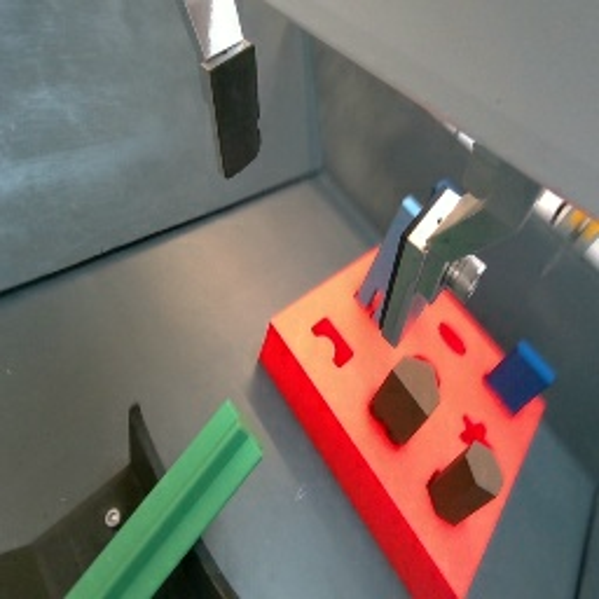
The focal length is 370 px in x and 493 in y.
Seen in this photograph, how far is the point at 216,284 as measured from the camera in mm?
416

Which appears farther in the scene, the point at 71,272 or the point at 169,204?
the point at 169,204

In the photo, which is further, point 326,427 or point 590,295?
point 590,295

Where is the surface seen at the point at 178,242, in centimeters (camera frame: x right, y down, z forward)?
(-13.4, -5.1, 42.9)

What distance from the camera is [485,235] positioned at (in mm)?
98

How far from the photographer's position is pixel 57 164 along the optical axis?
350mm

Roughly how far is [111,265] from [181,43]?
22.0 centimetres

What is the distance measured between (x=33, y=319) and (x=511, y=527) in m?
0.494

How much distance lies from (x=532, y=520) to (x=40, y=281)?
538mm

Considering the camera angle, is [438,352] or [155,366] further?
[438,352]

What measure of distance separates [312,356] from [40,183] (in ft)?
0.931

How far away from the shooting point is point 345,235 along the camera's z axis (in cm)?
54.0

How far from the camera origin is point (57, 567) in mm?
241

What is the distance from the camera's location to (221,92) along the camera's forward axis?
0.455ft

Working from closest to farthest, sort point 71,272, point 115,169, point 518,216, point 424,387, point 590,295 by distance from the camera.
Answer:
1. point 518,216
2. point 424,387
3. point 71,272
4. point 115,169
5. point 590,295

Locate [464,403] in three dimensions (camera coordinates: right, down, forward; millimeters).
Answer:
(177, 81, 375)

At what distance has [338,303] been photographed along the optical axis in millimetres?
390

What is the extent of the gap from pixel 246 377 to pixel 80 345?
154 mm

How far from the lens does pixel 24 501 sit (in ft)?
0.848

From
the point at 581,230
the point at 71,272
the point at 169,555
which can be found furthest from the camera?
the point at 581,230

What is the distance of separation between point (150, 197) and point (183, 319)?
0.384ft

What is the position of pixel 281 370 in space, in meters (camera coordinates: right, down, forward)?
(-0.011, 0.053, 0.359)

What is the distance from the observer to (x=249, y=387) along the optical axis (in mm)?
364
